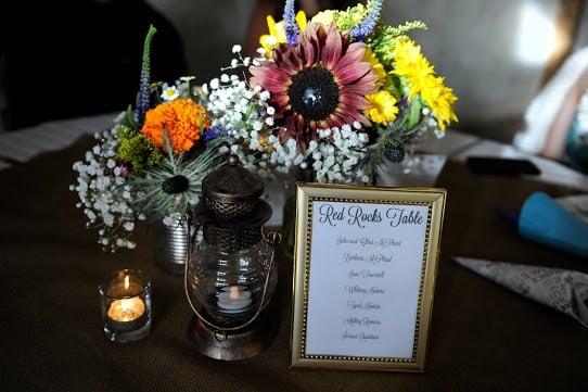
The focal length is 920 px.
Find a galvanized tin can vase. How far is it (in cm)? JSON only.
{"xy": [171, 247], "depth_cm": 96.8}
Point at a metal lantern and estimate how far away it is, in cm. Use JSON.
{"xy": [232, 266], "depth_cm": 84.5}
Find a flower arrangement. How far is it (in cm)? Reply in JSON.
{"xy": [147, 160], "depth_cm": 89.4}
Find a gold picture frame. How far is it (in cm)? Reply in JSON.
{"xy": [306, 261], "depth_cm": 81.3}
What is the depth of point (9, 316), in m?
0.891
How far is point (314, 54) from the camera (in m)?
0.876
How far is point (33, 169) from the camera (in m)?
1.203
